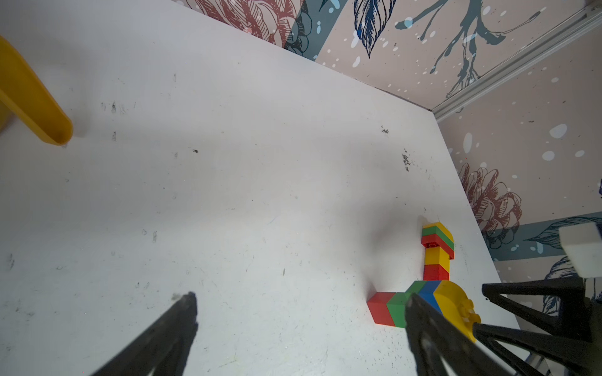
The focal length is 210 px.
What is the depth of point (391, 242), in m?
0.417
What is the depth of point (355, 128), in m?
0.488
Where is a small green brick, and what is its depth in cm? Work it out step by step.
Pixel: (431, 230)
Endpoints: (423, 228), (453, 242)
Size in pixels = √((453 − 423)² + (242 − 228)²) = 33 px
True size ≈ 7.0 cm
Distance from the camera = focal length × true size / size in pixels = 210 × 7.0 / 33 = 44.5 cm
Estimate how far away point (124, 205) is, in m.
0.223
